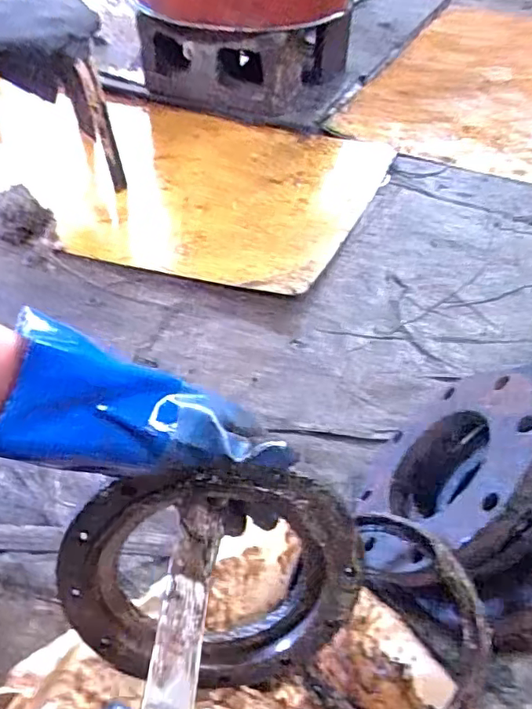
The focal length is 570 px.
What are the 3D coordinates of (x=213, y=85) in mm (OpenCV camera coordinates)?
(-131, -668, 1425)

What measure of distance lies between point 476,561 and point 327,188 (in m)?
0.868

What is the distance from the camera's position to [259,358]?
0.802 m

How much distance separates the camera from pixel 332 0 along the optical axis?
4.412 ft

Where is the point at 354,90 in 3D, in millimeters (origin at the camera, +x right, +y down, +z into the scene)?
(242, -723, 1570)

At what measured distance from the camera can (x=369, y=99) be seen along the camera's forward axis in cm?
153.5

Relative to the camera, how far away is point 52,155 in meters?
1.649

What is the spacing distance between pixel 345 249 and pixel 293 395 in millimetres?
366

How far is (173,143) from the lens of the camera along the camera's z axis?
1.312m

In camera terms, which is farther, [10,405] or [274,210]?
[274,210]

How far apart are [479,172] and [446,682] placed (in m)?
1.110

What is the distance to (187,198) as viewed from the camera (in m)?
1.119

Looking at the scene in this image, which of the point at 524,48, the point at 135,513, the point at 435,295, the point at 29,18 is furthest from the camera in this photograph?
the point at 524,48

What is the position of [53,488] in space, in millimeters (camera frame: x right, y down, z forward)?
(-242, 153, 642)

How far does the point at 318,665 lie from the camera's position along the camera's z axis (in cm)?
51.4

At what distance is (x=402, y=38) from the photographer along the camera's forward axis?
207.0 cm

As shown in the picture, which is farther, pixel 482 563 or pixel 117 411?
pixel 482 563

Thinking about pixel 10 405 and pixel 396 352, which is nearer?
pixel 10 405

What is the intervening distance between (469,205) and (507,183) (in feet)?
0.532

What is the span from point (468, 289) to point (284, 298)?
1.032 feet

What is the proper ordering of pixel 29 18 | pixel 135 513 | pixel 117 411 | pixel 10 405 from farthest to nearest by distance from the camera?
pixel 29 18, pixel 135 513, pixel 117 411, pixel 10 405

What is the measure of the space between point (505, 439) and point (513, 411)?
0.106 ft

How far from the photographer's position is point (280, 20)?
54.55 inches
